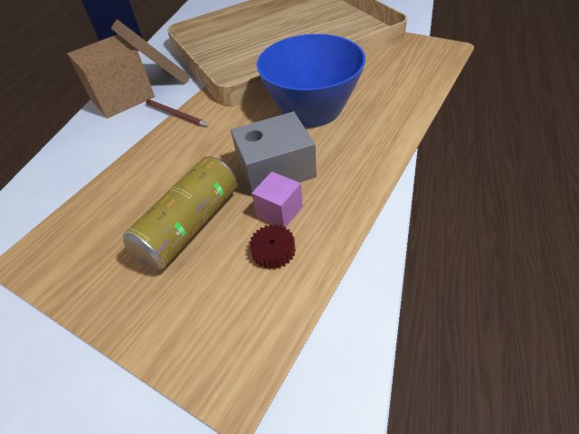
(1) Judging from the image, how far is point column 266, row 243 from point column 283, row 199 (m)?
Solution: 0.05
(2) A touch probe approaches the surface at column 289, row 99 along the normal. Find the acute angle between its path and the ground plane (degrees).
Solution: 19
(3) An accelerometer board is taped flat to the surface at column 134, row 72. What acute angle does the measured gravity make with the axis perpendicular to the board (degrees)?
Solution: 90
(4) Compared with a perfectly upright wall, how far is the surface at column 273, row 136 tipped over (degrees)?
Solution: 90
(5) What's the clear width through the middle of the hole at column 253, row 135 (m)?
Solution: 0.02
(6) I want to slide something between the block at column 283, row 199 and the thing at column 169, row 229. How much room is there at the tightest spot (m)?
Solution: 0.03
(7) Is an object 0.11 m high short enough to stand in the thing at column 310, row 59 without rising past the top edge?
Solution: No
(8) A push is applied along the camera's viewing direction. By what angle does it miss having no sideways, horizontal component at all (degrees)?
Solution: 41
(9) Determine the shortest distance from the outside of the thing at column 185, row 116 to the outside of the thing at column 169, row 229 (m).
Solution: 0.11
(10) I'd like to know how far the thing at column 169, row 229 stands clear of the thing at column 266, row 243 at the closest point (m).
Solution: 0.05
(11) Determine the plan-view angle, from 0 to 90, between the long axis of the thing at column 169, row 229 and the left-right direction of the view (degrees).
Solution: 59
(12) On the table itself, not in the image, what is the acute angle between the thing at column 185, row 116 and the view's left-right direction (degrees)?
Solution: 34
